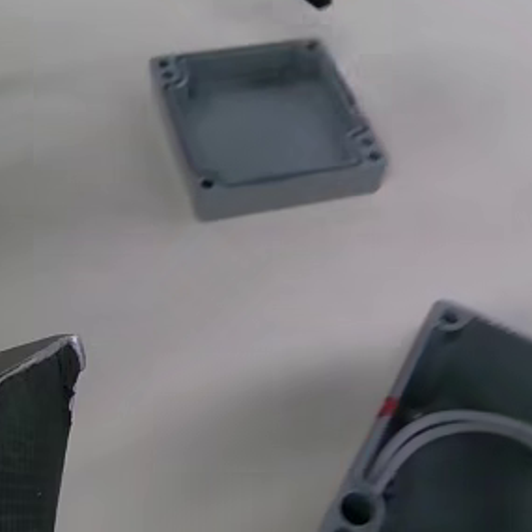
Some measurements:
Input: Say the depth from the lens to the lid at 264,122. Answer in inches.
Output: Somewhere near 10.8 inches.
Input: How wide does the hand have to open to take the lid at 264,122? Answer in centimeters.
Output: That'd be about 7.3 centimeters.
